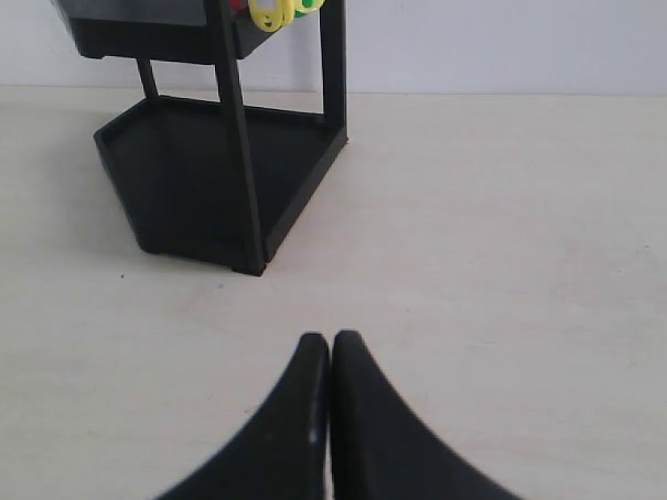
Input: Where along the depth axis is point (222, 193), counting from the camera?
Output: 47.2cm
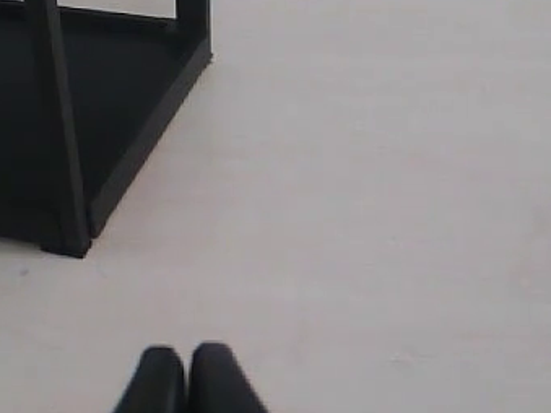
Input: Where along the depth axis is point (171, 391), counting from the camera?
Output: 9.9cm
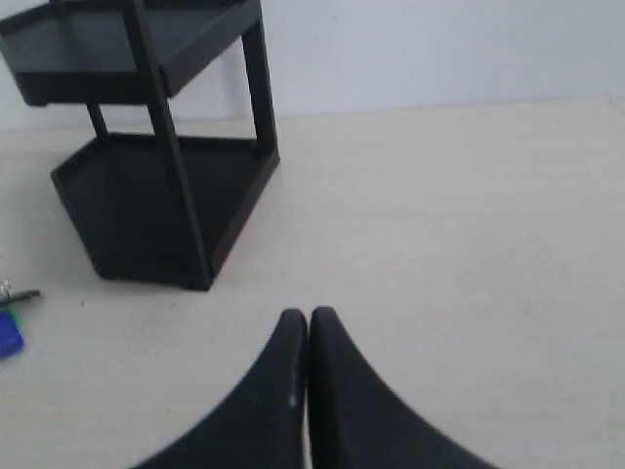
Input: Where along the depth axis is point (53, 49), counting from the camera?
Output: 37.1cm
